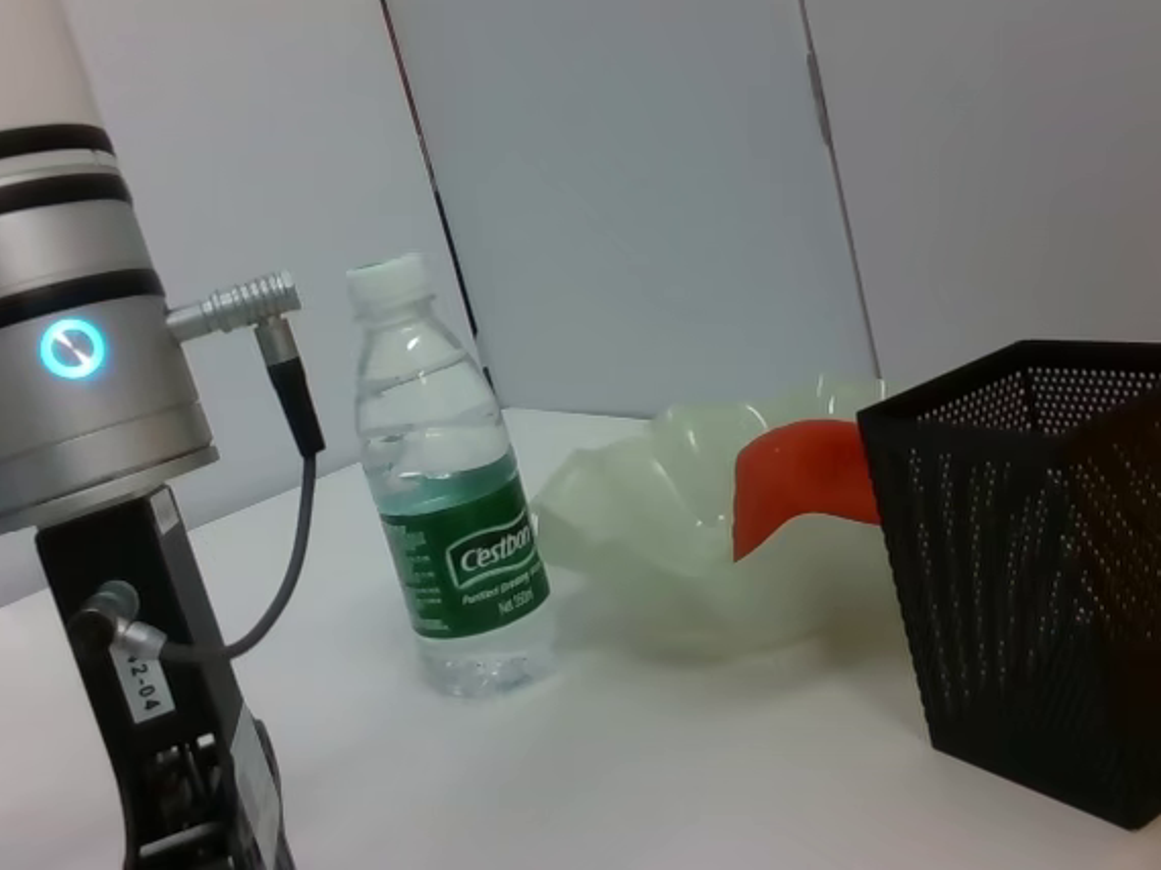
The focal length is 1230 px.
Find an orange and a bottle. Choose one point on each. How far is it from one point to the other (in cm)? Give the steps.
Orange: pixel (799, 475), depth ≈ 47.3 cm
Bottle: pixel (451, 506), depth ≈ 47.6 cm
Offset in the image plane ≈ 13.4 cm
Depth offset = 47.6 − 47.3 = 0.3 cm
Straight-line distance = √(offset in the image plane² + depth offset²) = √(13.4² + 0.3²) = 13.4 cm
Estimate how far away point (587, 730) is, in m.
0.449
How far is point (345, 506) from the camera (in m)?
0.844
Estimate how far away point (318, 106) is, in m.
0.937
